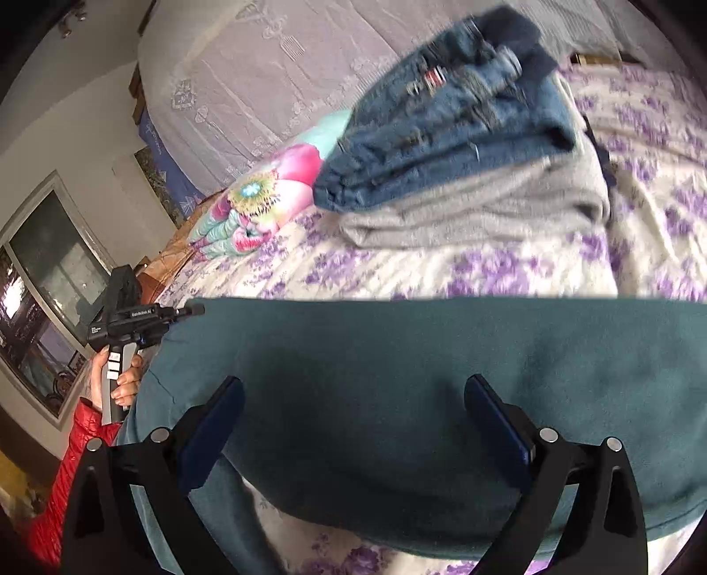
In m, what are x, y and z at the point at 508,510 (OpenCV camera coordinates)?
(0.065, 0.088, 0.075)

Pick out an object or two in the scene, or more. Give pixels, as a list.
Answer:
- window (48,274)

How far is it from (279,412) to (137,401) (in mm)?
239

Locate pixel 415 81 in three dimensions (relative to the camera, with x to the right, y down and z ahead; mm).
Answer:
(57, -210, 193)

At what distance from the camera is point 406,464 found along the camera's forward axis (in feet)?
0.373

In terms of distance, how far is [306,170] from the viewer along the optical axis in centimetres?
44.0

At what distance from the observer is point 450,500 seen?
3.58 inches

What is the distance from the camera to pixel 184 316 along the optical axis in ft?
1.089

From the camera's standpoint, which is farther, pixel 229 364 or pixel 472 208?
pixel 229 364

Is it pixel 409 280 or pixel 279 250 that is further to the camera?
pixel 279 250

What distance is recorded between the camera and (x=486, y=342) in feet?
0.462

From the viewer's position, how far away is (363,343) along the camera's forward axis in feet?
0.607

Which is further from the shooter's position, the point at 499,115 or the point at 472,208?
the point at 472,208

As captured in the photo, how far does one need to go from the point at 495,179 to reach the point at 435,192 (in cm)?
5.2

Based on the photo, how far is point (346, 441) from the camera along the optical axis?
0.138 m

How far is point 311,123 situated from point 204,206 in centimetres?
48.7

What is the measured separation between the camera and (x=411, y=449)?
119 mm

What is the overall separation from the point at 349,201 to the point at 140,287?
37.6 cm
